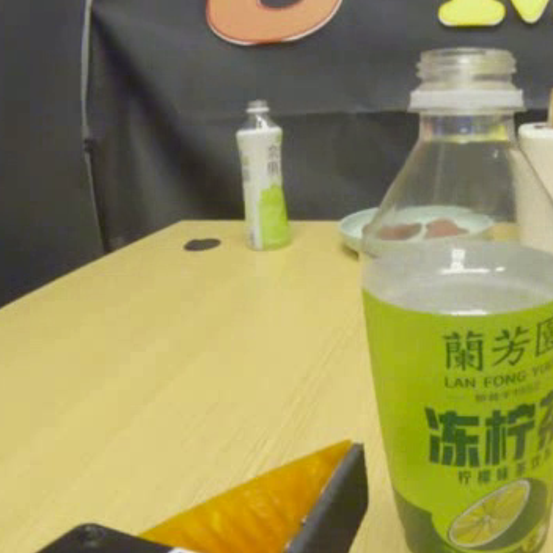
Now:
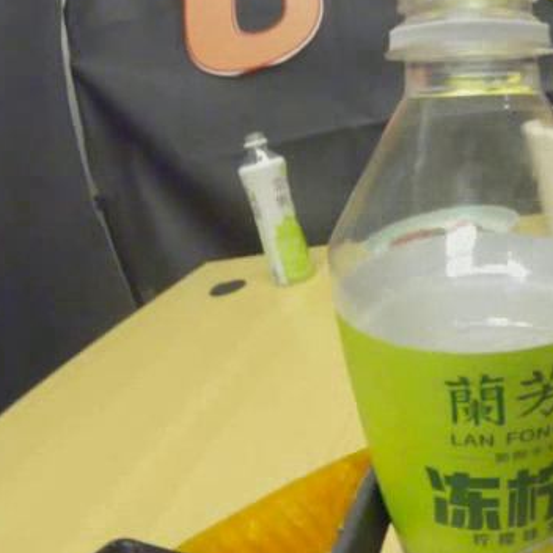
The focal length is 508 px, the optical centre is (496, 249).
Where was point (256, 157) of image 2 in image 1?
[256, 124]
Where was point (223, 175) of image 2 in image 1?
[219, 137]
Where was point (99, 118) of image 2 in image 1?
[107, 64]
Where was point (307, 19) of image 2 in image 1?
[325, 3]
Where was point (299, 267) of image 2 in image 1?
[276, 234]
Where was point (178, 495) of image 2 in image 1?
[131, 423]
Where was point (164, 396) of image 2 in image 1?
[127, 334]
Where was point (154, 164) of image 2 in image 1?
[150, 119]
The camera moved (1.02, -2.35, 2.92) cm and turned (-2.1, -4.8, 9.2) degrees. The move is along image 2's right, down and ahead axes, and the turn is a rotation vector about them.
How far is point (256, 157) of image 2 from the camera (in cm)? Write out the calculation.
Same point in image 1: (256, 124)
Lens distortion: too large to triangulate
Estimated depth ≈ 54.8 cm
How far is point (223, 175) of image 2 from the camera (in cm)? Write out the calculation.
Same point in image 1: (219, 137)
Lens distortion: too large to triangulate
Estimated depth ≈ 76.1 cm
